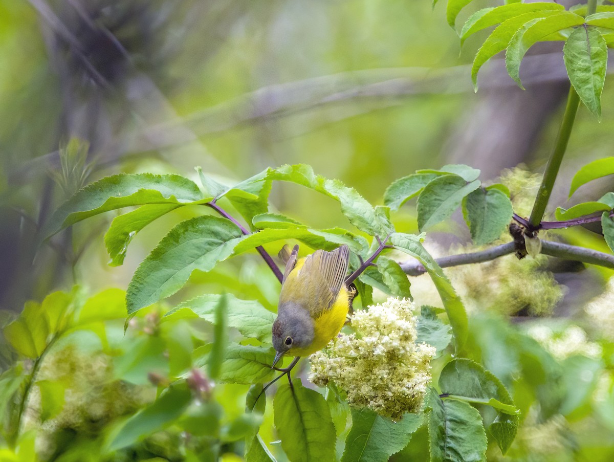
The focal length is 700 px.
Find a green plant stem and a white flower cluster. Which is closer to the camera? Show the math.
Green plant stem: at (556, 157), depth ~ 48.2 cm
White flower cluster: at (378, 360), depth ~ 37.5 cm
Compare the depths: 37.5 < 48.2
Closer: white flower cluster
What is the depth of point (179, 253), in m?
0.396
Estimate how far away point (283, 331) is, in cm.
40.8
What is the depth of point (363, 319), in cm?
38.5
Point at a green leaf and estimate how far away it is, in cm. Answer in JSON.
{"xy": [121, 196], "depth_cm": 40.5}
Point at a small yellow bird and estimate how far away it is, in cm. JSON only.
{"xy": [310, 302], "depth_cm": 46.4}
